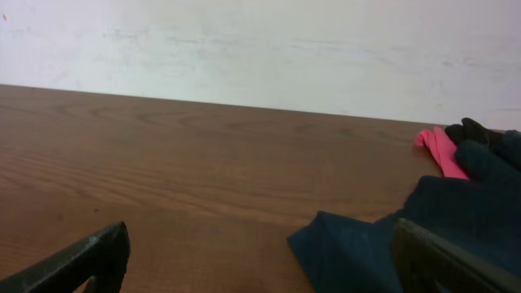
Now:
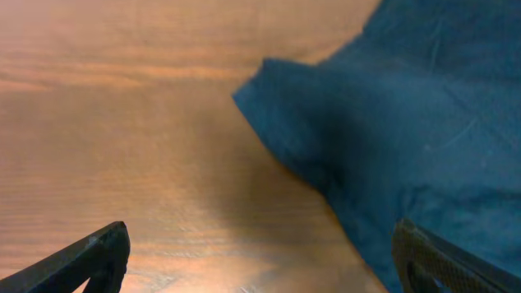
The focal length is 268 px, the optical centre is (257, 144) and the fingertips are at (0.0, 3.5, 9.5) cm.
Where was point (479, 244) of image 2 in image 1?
out of view
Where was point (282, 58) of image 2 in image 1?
[335, 213]
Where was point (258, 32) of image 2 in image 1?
[314, 194]
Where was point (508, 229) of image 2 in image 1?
out of view
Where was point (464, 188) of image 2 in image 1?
out of view
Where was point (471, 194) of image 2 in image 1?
out of view
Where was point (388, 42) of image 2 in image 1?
[427, 217]
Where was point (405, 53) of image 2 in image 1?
[446, 226]
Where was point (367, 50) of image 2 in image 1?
[410, 220]
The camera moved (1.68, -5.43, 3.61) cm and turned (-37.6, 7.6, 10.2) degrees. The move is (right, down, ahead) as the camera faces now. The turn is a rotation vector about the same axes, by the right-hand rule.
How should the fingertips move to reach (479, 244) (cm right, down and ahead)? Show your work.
Same point in image 1: out of view, so can't triangulate
Depth ~ 20.7 cm
Right of the camera ~ 17.4 cm
Down from the camera ~ 7.8 cm
Offset = (right, down, depth) - fingertips = (17.4, 7.8, 20.7) - (0.0, 3.5, 9.5) = (17.4, 4.3, 11.2) cm
If I closed now, would that point be between the fingertips? no
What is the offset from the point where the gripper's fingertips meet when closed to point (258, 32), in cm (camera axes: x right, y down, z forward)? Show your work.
Same point in image 1: (314, 194)
Lens distortion: small
With the camera's turn undone = (314, 194) rotated by (37.6, -7.6, -10.2) degrees = (272, 0)
Parallax in y = 0 - 32 = -32 px
Pixels from centre = 0 - 144 = -144 px
Depth = (focal length * move down - pixels from centre * move ahead) / parallax = (268 * (-5.43) - (-144) * 3.61) / (-32) = (-1455.24 - (-519.84)) / (-32) = -935.4 / (-32) = 29.2 cm
Right of the camera = (x - centre x) * depth / focal length = (258 - 257) * 29.2 / 268 = 0.1 cm
Down from the camera = (y - centre y) * depth / focal length = (32 - 144) * 29.2 / 268 = -12.2 cm
Offset = (right, down, depth) - fingertips = (0.1, -12.2, 29.2) - (0.0, 3.5, 9.5) = (0.1, -15.7, 19.7) cm
If I closed now, would that point be between the fingertips? no
